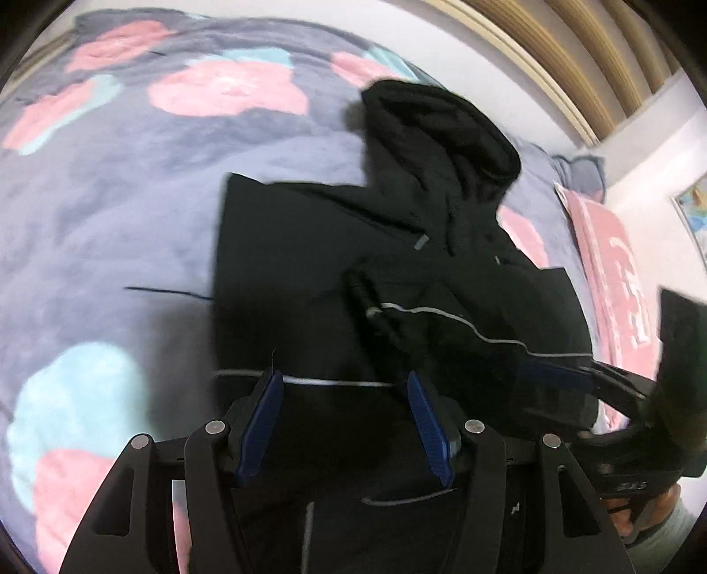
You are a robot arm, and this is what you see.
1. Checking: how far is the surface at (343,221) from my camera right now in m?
0.248
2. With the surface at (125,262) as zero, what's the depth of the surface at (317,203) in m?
0.080
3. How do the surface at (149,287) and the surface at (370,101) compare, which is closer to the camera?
surface at (149,287)
